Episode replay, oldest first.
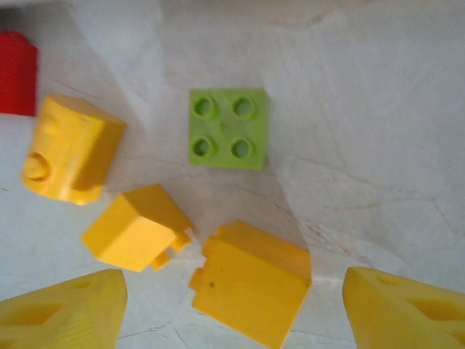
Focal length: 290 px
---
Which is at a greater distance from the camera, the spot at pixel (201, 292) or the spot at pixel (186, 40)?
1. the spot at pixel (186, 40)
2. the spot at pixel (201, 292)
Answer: 1.
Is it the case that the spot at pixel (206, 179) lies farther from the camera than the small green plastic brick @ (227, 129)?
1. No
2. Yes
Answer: 2.
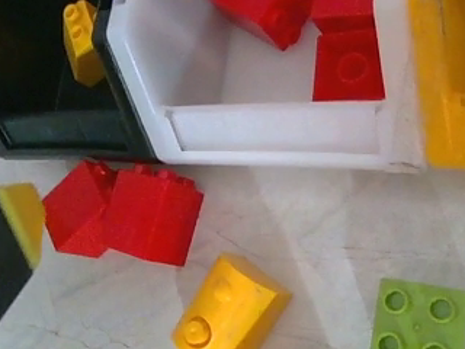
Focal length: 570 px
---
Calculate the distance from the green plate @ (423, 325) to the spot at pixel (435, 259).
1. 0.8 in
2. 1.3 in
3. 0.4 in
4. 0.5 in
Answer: 2.
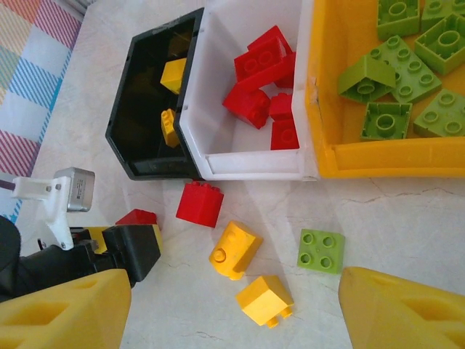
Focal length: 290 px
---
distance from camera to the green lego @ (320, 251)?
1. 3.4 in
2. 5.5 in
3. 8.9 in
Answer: 3.
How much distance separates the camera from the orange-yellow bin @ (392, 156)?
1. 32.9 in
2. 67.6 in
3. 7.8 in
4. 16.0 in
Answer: 3.
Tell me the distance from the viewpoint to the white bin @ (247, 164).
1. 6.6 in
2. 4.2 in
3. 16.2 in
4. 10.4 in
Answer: 4.
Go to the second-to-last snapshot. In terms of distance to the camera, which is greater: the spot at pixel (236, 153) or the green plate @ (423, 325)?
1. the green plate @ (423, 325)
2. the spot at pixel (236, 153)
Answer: 2.
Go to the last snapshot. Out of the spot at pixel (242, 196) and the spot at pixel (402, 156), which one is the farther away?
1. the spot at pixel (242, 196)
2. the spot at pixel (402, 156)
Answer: 1.
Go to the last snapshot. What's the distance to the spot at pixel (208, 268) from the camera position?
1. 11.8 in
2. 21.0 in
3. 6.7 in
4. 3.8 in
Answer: 1.
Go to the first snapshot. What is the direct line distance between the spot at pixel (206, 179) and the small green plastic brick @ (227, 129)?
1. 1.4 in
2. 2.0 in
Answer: 1.
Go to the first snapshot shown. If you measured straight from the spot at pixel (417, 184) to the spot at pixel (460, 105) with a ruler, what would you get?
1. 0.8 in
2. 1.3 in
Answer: 2.
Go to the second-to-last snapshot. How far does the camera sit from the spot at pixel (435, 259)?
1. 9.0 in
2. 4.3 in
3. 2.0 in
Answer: 1.
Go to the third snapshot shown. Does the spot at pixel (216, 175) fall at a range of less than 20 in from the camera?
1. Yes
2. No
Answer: 1.
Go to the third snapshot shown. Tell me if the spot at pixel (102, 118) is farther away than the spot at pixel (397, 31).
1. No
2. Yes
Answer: 2.
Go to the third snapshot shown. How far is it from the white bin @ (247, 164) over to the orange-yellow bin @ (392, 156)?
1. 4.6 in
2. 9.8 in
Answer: 1.
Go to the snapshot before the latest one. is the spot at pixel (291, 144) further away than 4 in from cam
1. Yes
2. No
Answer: 1.
